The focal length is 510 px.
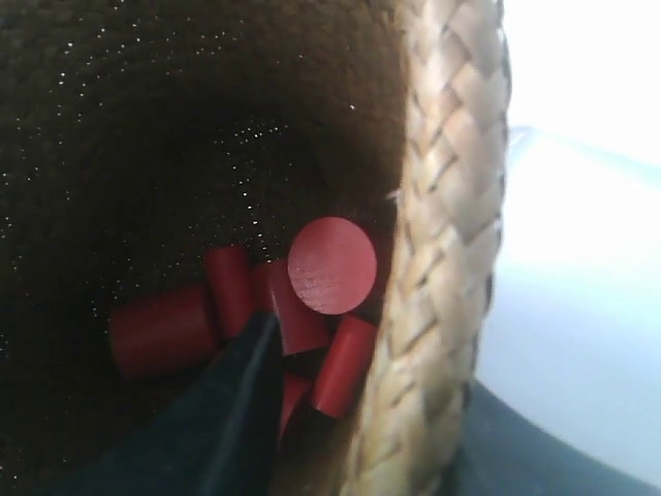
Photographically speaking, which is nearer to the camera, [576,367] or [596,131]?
[576,367]

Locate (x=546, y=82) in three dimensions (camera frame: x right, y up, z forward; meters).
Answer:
(0.175, 0.116, 0.414)

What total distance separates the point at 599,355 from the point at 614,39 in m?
0.269

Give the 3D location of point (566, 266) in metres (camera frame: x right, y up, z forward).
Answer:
(0.158, -0.027, 0.342)

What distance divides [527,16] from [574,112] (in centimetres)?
10.9

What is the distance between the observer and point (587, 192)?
1.196ft

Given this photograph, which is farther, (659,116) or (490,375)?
(659,116)

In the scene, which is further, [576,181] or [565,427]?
[576,181]

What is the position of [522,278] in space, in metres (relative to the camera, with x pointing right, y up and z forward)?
(0.129, -0.035, 0.342)

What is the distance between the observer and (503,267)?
1.138 ft

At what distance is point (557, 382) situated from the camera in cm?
31.1

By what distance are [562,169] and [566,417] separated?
17.3 cm

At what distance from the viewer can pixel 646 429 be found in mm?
293

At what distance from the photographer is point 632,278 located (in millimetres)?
333

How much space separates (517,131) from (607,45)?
11.8 centimetres

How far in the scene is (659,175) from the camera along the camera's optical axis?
0.365 metres

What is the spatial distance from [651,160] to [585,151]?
45 mm

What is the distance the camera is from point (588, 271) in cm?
33.9

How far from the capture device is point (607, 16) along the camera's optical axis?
43.8cm

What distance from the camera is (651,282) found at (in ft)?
1.085

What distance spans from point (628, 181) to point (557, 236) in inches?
2.71
